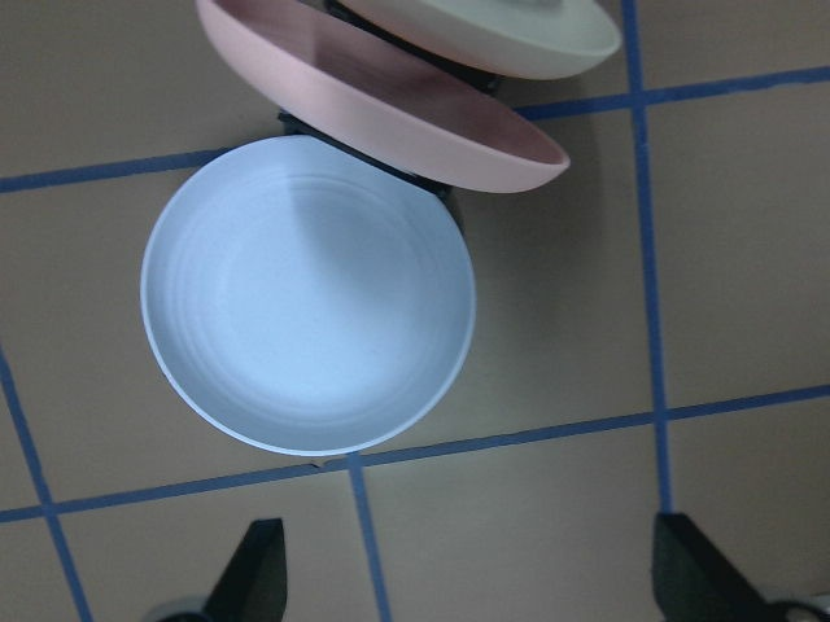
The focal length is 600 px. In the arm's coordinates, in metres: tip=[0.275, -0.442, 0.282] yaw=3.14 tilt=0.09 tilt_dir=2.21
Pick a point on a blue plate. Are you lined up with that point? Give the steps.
Blue plate: pixel (308, 290)
Spot straight below the gripper: (418, 326)
Gap right in the image ~ -0.077 m
Gap up in the image ~ 0.027 m
Image right, in the arm's axes = (cos(yaw), sin(yaw)) = (cos(3.14), sin(3.14)) = (-1.000, 0.002)
Image up, in the arm's axes = (-sin(yaw), cos(yaw)) = (-0.002, -1.000)
Move = gap right * image right + gap up * image up = -0.077 * (-1.000, 0.002) + 0.027 * (-0.002, -1.000) = (0.077, -0.027) m
Target = tip + move = (0.275, -0.442) + (0.077, -0.027) = (0.352, -0.469) m
Distance to move = sqrt(0.077**2 + (-0.027)**2) = 0.082 m
Lined up (within 0.02 m)? 0.082 >= 0.02, so no
